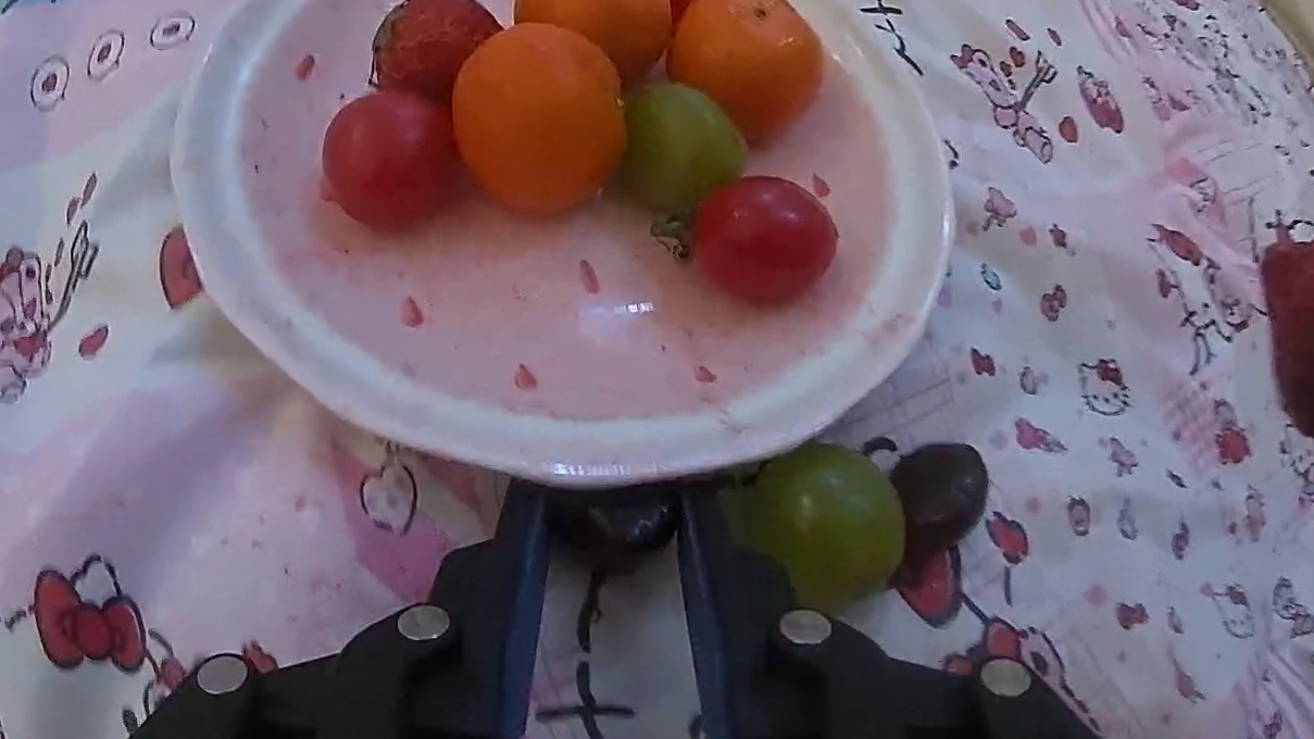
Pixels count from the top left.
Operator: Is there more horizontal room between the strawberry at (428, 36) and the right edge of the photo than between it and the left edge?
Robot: yes
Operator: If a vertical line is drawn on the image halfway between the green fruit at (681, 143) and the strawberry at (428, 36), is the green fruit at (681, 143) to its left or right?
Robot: right
